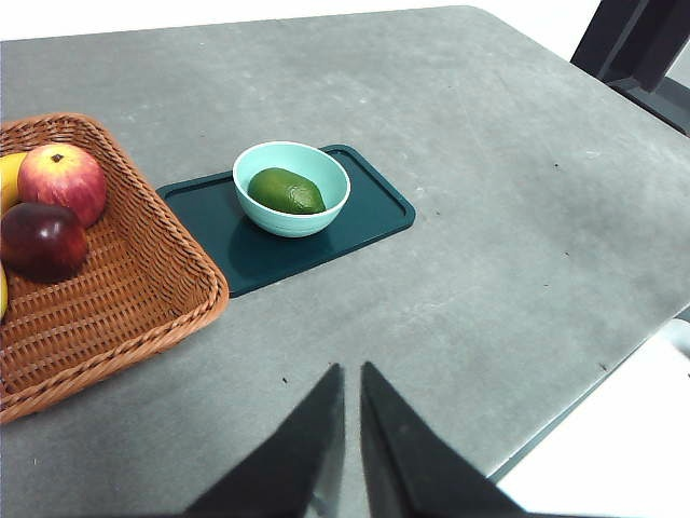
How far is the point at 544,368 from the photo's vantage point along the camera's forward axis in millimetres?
481

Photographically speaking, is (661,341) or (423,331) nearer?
(423,331)

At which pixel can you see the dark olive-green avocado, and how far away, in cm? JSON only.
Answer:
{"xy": [287, 191], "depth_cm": 50.3}

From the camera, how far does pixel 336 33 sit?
0.90 metres

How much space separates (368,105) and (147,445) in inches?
22.49

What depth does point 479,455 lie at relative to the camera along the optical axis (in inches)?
15.97

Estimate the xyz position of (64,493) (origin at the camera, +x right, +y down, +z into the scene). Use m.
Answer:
(-0.192, 0.155, 0.325)

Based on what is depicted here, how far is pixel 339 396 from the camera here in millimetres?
103

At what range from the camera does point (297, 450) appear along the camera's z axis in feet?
0.27

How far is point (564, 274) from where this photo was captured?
0.58 metres

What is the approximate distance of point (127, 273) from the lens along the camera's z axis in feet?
1.45

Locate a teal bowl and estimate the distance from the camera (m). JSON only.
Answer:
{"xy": [323, 210], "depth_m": 0.523}

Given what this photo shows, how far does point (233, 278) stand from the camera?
47.0 centimetres

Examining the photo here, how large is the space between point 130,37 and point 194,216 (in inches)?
15.76

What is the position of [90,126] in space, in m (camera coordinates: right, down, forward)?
(-0.258, -0.130, 0.483)

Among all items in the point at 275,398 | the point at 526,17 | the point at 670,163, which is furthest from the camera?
the point at 526,17

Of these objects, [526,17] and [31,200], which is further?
[526,17]

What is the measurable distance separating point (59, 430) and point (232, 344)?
13.7 cm
